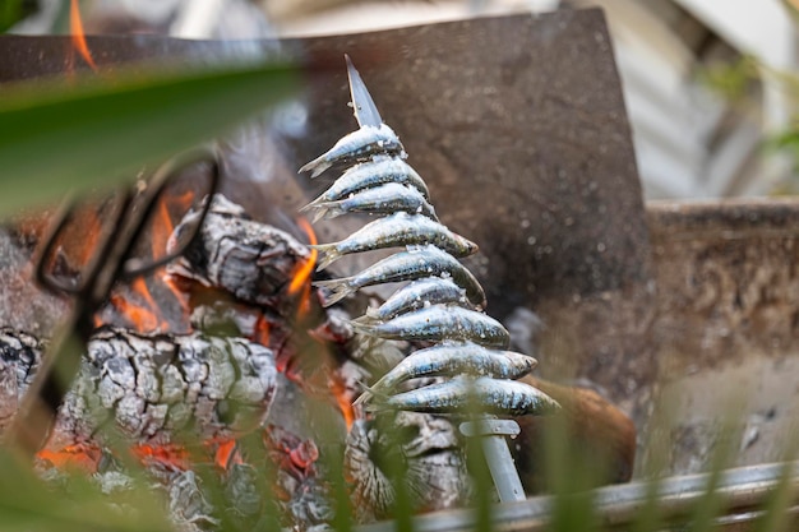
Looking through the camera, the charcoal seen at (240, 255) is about 1.53 meters away.
